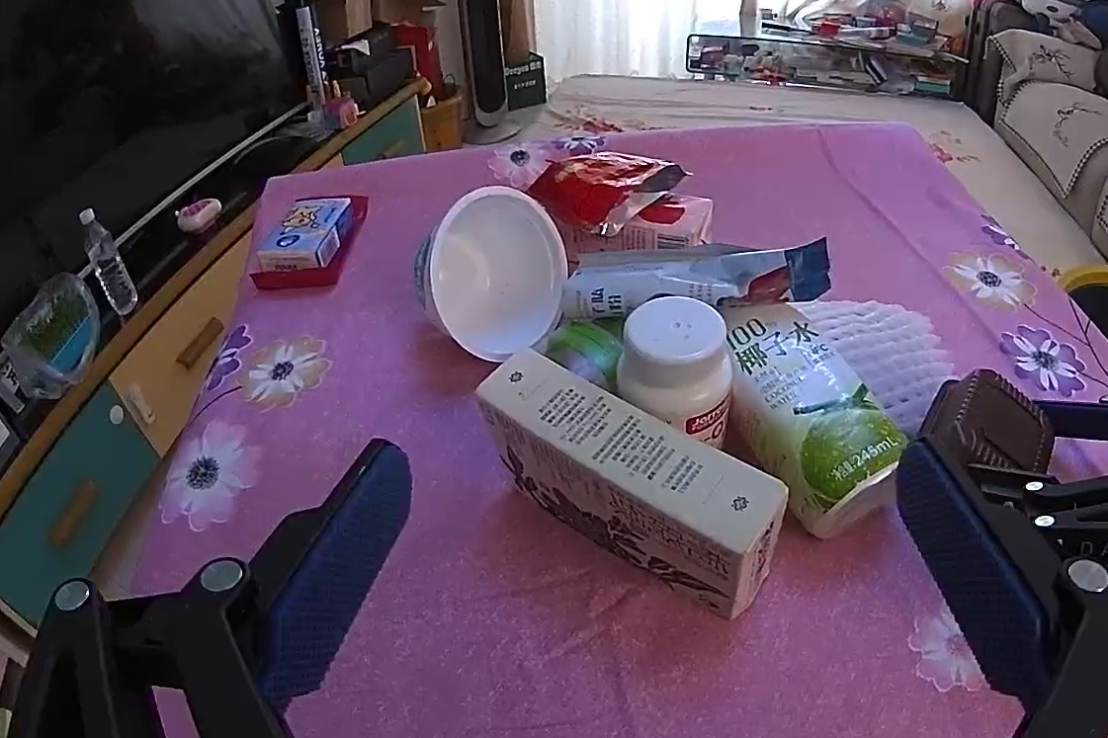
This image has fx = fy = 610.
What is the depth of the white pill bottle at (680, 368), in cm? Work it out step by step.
Actual size: about 4.5 cm
Edges: (618, 359), (732, 377)
Size in pixels = sqrt((732 - 618)^2 + (377 - 359)^2) = 115 px
Distance = focal length * actual size / size in pixels = 610 * 4.5 / 115 = 23.9 cm
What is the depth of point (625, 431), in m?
0.204
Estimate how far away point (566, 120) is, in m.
2.105
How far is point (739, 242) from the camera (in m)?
0.434
